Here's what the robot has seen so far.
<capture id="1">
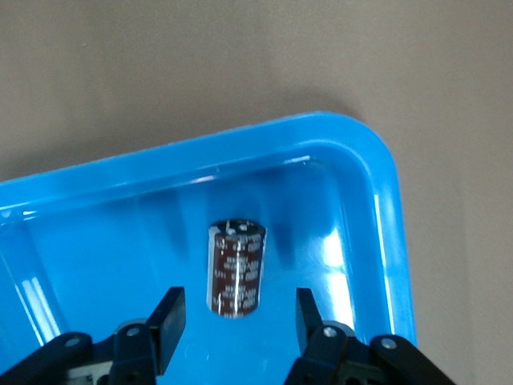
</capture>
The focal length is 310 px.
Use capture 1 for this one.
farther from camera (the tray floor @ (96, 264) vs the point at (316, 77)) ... tray floor @ (96, 264)
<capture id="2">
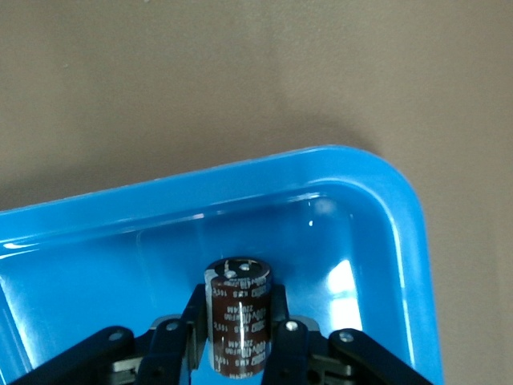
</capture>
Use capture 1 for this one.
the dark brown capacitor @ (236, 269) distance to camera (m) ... 0.155
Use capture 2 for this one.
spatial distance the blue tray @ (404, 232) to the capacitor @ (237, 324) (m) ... 0.077
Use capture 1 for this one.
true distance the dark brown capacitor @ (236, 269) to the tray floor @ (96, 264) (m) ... 0.099
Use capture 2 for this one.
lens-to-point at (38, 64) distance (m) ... 0.150
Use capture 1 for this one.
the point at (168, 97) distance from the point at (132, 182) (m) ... 0.054
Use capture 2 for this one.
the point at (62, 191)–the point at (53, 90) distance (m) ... 0.050
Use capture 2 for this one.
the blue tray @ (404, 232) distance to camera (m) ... 0.117
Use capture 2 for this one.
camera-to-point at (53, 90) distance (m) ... 0.151
